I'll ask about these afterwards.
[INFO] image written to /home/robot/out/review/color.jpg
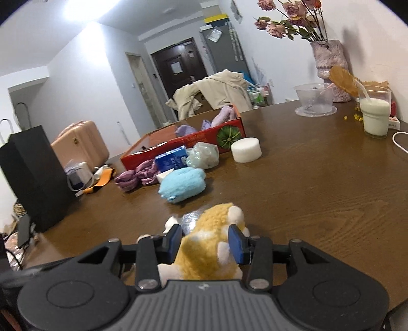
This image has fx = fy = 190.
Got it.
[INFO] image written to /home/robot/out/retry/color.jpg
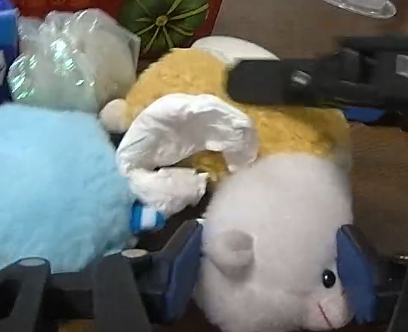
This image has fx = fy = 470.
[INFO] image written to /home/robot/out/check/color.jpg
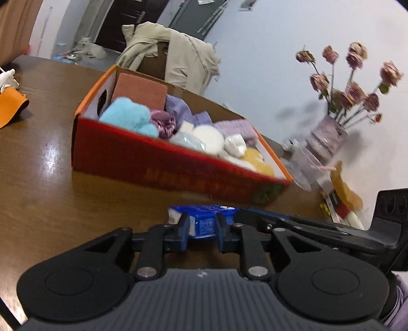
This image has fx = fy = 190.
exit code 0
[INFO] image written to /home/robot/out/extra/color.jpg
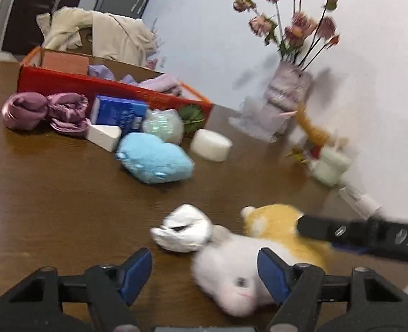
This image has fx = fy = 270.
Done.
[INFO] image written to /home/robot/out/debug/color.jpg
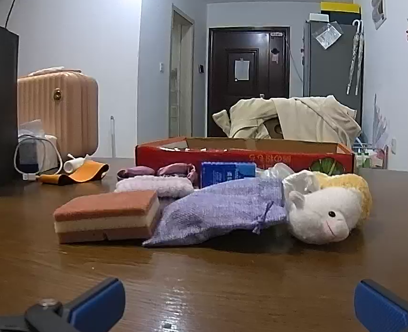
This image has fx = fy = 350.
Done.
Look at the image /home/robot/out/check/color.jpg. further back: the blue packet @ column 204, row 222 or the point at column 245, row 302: The blue packet @ column 204, row 222
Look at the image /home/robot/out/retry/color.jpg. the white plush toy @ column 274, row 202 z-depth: 157 mm
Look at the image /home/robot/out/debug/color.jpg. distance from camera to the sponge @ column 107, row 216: 326 mm
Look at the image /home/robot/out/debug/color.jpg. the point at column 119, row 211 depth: 326 mm
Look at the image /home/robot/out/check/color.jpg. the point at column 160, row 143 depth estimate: 187 mm
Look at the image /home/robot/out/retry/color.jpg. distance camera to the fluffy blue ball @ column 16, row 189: 150 mm
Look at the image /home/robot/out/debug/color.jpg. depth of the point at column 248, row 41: 4894 mm
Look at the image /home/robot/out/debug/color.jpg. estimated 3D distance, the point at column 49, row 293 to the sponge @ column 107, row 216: 110 mm
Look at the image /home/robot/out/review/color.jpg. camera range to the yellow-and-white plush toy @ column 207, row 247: 136 mm
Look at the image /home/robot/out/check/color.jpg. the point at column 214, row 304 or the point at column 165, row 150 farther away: The point at column 165, row 150
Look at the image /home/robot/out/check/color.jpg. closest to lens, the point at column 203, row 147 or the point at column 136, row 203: The point at column 136, row 203
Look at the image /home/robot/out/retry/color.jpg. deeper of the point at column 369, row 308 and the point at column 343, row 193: The point at column 343, row 193
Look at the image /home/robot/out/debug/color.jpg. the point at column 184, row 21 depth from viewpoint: 4252 mm
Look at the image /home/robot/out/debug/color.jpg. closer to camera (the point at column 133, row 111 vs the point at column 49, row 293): The point at column 49, row 293
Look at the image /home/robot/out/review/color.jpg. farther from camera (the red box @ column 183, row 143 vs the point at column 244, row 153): The red box @ column 183, row 143
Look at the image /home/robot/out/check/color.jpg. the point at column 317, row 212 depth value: 462 mm
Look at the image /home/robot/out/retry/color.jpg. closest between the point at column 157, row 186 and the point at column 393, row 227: The point at column 157, row 186
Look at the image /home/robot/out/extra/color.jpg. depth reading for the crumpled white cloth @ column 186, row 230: 234 mm
